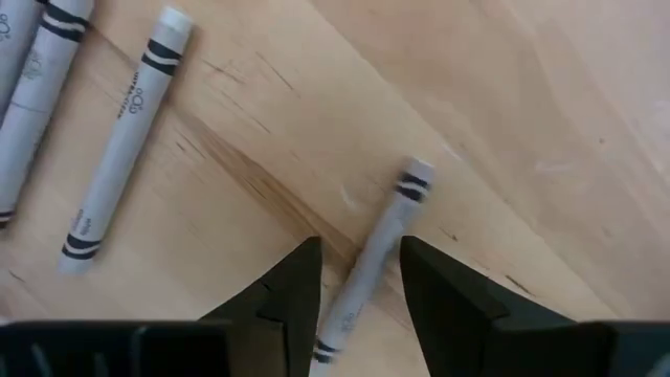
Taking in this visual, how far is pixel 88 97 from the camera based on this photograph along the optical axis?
9.8 centimetres

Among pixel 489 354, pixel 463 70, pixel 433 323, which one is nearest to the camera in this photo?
pixel 489 354

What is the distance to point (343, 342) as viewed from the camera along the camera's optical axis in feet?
0.38

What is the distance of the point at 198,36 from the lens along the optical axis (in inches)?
3.78

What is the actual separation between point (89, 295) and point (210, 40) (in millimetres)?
90

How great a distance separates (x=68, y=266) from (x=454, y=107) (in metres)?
0.13

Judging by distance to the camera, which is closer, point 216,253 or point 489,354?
point 489,354

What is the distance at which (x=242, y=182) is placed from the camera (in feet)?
0.34

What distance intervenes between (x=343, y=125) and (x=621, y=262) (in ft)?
0.35

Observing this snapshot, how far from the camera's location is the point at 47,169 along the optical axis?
10.1 cm

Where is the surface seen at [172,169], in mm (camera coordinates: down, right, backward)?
(-7, -49, -103)

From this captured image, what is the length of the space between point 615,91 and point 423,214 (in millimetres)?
70

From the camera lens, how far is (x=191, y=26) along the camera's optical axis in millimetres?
95

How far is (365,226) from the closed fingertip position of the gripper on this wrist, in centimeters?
0.7

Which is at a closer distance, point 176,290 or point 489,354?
point 489,354

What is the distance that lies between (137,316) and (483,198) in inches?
4.72

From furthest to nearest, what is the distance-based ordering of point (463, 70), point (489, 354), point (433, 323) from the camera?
point (463, 70)
point (433, 323)
point (489, 354)

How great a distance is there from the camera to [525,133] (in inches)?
4.16

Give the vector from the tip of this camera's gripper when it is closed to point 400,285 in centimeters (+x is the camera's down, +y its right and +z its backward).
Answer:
(1.3, 1.2, -0.5)

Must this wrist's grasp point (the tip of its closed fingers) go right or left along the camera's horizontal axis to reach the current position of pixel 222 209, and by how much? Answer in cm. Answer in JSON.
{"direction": "left", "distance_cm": 4.5}

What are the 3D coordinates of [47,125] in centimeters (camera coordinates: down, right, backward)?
(-1.9, -8.4, -9.8)

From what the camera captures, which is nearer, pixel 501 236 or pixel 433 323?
pixel 433 323

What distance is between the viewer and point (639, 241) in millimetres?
115

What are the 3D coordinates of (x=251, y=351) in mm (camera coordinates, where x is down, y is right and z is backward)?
(19, -10, -40)

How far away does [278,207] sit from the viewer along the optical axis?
0.350 ft

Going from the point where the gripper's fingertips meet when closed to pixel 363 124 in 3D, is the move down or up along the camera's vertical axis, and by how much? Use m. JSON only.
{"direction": "up", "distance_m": 0.039}

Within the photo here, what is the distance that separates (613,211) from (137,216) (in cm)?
15.5
